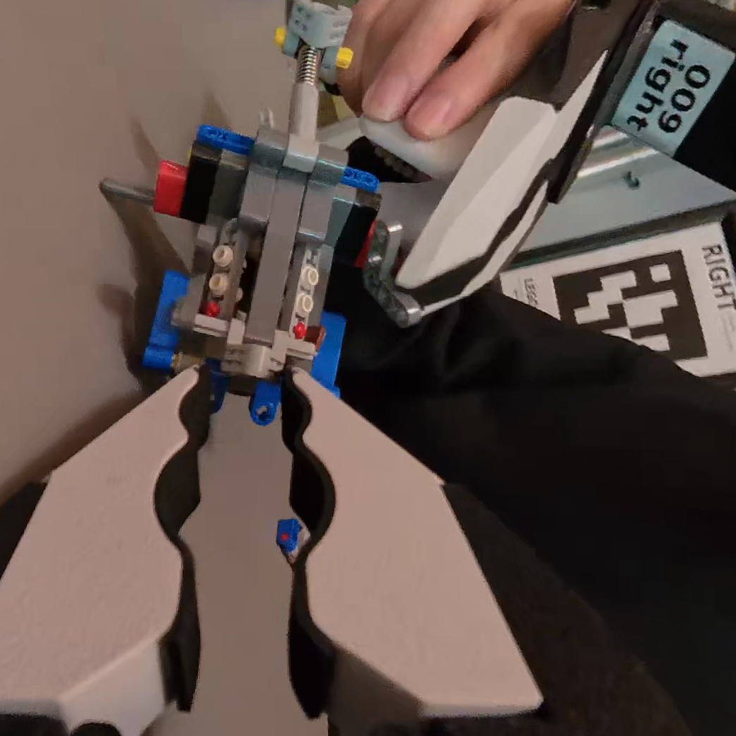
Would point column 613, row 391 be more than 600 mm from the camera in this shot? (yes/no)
No

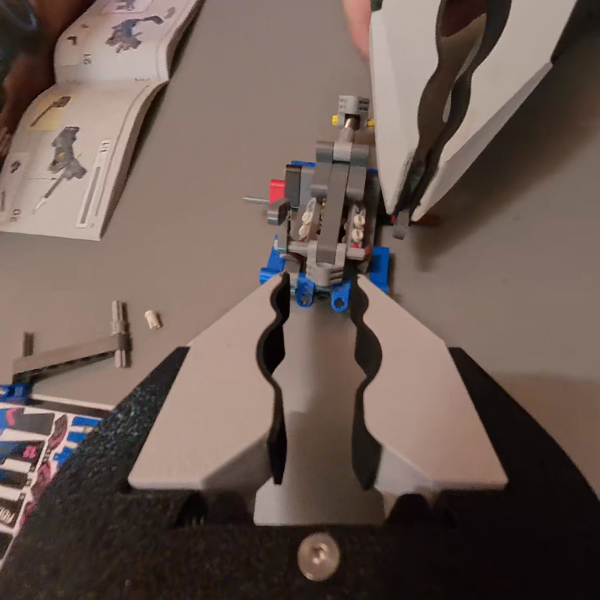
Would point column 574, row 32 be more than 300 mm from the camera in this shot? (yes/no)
No

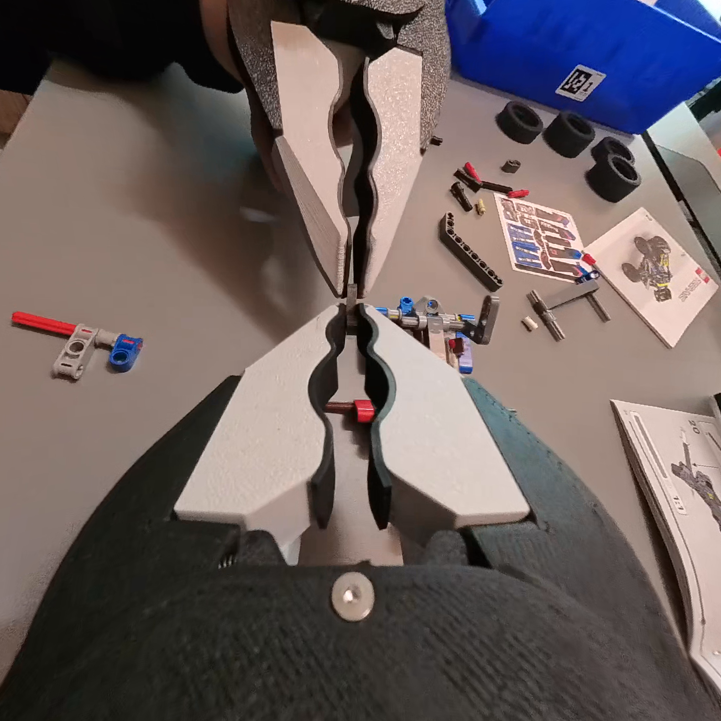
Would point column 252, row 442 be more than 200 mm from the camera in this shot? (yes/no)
No

